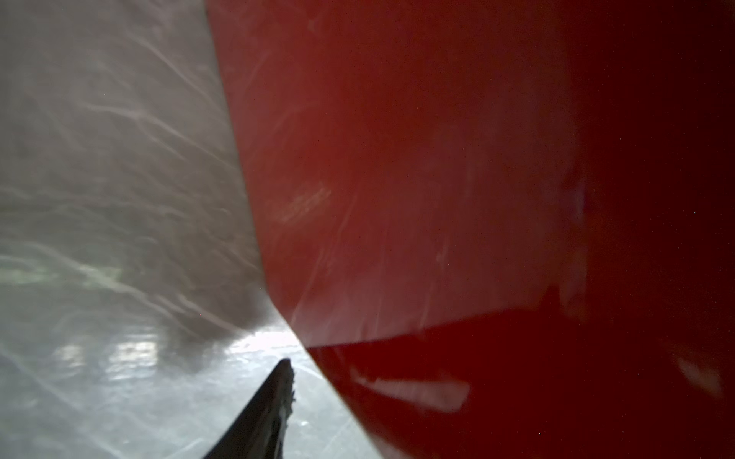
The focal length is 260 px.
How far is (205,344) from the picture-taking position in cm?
10.4

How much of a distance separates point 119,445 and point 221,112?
0.122m

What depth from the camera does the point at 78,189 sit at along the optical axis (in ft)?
0.262

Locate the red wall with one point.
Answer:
(437, 179)

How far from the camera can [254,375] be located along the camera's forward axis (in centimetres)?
11.6

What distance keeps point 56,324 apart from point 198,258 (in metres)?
0.043

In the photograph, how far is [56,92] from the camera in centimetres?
7.5

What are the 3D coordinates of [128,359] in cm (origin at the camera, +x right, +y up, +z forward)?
(-8.4, -4.5, 9.3)

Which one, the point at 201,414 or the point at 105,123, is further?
the point at 201,414

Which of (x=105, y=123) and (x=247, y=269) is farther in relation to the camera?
(x=247, y=269)

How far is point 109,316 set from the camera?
0.088 m

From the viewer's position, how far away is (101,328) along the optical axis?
0.288ft

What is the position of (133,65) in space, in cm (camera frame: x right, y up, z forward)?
(-7.2, 4.8, 8.1)

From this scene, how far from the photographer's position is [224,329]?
0.107 m

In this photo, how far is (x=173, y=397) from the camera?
0.102 metres

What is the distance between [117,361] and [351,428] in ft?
0.387

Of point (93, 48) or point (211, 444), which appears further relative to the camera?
point (211, 444)

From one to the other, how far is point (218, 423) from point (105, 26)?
0.142 metres
